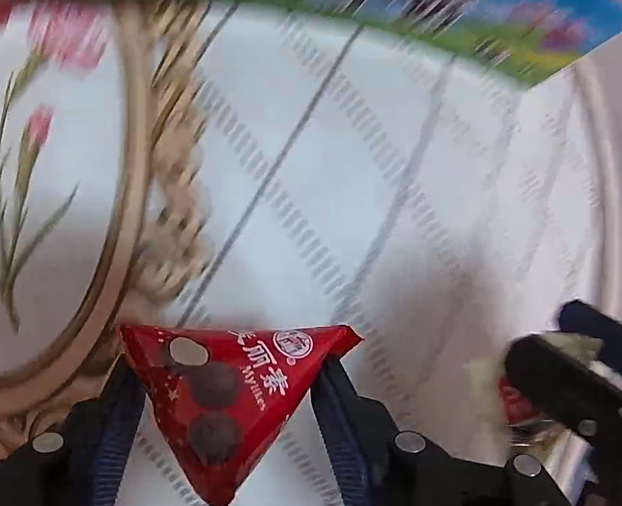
extra depth of the spot at (264, 101) over the spot at (230, 410):
9 cm
camera range to the spot at (48, 11):
16 cm
viewer distance to the spot at (370, 302):
19 cm
d(the spot at (264, 101), the spot at (384, 343)):
13 cm
straight-line distance the spot at (370, 302) to the spot at (491, 177):
11 cm
the spot at (384, 343) depth:
19 cm
